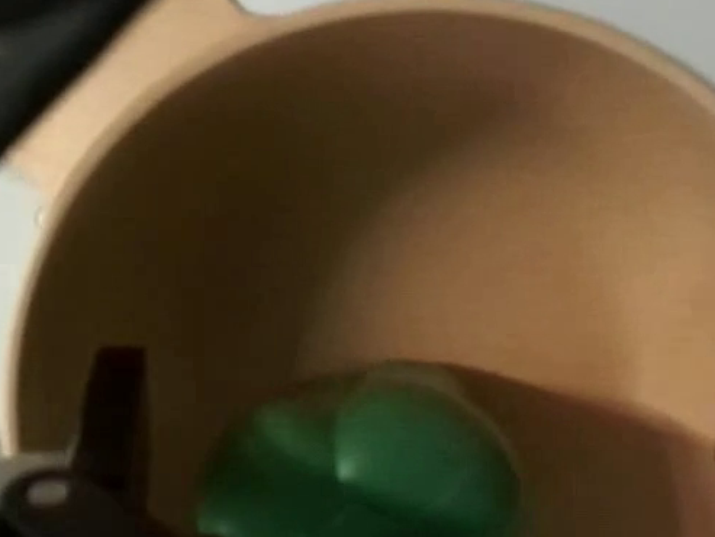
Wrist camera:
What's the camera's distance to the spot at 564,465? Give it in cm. 19 cm or so.
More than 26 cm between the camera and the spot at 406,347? Nope.
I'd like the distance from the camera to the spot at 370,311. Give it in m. Somewhere near 0.19 m.
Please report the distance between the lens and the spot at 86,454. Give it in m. The spot at 86,454 sits about 0.12 m away.
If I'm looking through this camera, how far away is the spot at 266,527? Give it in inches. Roughly 6 in.
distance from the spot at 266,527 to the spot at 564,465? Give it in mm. Roughly 63 mm.
